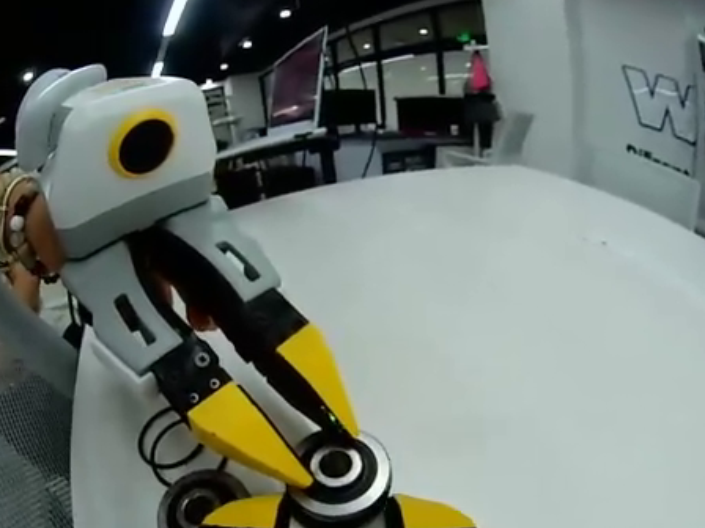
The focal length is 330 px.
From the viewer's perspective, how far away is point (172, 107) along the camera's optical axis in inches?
3.93

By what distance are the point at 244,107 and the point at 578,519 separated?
585.3 centimetres

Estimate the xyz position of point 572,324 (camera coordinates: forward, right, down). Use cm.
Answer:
(21.0, 16.7, 3.7)

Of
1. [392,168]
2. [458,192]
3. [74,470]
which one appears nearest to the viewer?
[74,470]

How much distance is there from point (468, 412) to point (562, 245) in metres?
0.301

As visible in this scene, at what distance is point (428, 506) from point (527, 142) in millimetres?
2258

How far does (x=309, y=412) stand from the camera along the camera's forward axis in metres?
0.125

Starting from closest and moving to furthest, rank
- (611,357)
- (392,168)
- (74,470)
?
(74,470), (611,357), (392,168)

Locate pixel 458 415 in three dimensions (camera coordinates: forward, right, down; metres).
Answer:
(0.147, 0.054, 0.073)

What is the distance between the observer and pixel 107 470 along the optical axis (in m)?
0.114

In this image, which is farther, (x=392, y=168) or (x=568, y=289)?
(x=392, y=168)

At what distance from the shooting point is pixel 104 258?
4.28 inches

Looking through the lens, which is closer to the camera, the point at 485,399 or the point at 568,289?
the point at 485,399

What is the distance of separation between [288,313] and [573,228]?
461mm

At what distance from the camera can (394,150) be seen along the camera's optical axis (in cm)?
208.9

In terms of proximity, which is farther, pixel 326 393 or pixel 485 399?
pixel 485 399

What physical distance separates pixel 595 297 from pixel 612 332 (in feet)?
0.179

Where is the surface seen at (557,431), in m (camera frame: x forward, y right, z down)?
(0.130, 0.107, 0.079)

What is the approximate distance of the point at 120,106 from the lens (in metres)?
0.084

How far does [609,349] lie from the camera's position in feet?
0.595

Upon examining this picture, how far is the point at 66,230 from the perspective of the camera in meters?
0.086

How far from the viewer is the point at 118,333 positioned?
9.9 centimetres

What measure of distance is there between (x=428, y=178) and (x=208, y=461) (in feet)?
2.200
